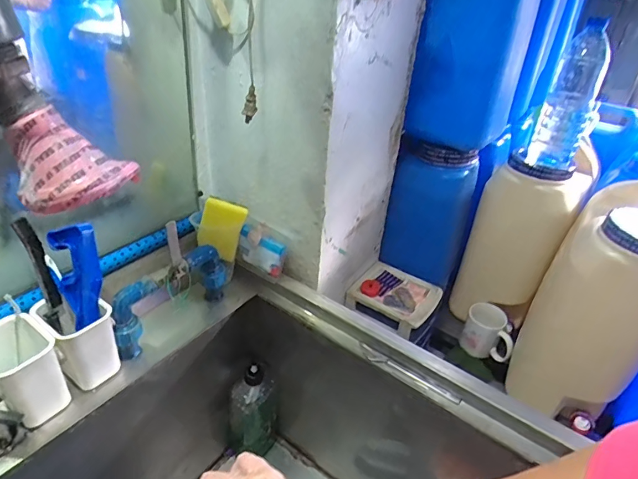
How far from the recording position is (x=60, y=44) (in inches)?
78.45

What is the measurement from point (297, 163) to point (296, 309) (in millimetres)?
251

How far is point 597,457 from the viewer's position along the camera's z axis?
26.6 cm

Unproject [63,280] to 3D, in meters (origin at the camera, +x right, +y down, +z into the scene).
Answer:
(-0.337, 0.055, 0.569)

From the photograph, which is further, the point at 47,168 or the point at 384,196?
the point at 384,196

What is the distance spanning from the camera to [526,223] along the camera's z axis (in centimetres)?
97.0

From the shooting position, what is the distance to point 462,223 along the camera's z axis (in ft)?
3.401

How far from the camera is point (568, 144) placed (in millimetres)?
854

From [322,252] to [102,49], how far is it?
1.139 meters

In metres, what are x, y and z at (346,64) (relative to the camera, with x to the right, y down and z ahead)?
(0.039, -0.242, 0.595)

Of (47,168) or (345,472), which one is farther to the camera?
(345,472)

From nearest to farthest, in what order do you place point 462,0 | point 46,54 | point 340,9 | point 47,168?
point 47,168
point 340,9
point 462,0
point 46,54

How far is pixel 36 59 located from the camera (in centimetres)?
210.3

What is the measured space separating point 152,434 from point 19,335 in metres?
0.417

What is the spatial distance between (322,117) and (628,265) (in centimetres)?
51.1

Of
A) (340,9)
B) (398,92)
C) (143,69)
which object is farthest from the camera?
(143,69)

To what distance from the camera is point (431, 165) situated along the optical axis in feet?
2.949

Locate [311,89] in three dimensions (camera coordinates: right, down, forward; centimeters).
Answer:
(-1.0, -21.0, 60.2)

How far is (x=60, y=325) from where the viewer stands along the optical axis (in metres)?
0.572

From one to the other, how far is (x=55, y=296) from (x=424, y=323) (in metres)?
0.649

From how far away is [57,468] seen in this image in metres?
0.793

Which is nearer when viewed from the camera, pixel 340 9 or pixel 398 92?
pixel 340 9

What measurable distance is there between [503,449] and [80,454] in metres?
0.749
